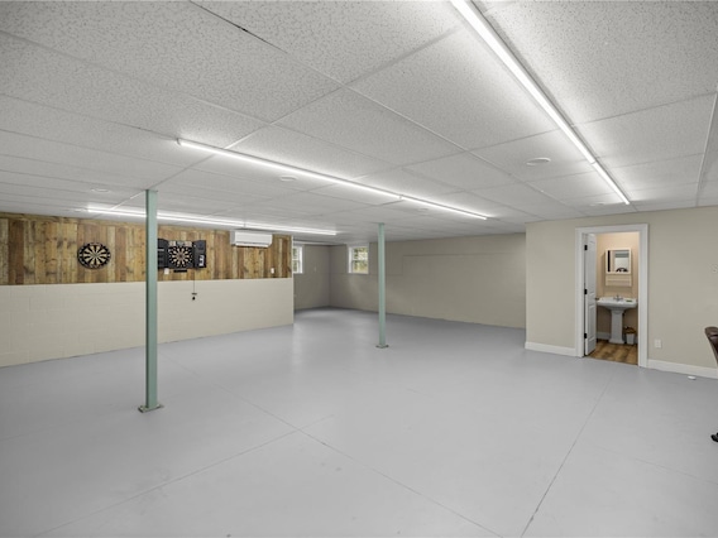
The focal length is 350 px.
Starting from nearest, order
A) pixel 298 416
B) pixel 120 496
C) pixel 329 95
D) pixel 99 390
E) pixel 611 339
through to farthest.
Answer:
pixel 329 95, pixel 120 496, pixel 298 416, pixel 99 390, pixel 611 339

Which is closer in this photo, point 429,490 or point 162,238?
point 429,490

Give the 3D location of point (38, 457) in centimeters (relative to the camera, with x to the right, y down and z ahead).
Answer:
(-245, 144, 266)

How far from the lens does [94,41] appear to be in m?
1.27

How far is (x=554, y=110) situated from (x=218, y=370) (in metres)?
4.90

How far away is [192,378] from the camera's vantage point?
4.64 meters

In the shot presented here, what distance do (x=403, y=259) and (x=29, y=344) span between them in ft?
28.3

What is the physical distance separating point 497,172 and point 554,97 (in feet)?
4.53

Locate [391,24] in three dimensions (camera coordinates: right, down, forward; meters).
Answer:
(0.11, -0.83, 1.21)

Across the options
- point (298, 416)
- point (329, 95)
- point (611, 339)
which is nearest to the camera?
point (329, 95)

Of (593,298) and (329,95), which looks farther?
(593,298)

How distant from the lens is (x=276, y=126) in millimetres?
2099

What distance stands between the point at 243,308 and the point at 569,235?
264 inches

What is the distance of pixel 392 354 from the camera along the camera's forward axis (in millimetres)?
5988

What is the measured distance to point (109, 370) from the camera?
4982 millimetres

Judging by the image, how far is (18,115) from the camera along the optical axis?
1887 millimetres

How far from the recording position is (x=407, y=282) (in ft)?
35.5

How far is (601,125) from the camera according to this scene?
213cm

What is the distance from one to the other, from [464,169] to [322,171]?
121 centimetres

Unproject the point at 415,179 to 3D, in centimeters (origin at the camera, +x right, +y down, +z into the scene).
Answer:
(53, -85, 339)

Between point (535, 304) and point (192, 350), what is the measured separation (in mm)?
6140

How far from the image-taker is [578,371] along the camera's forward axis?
5007 millimetres
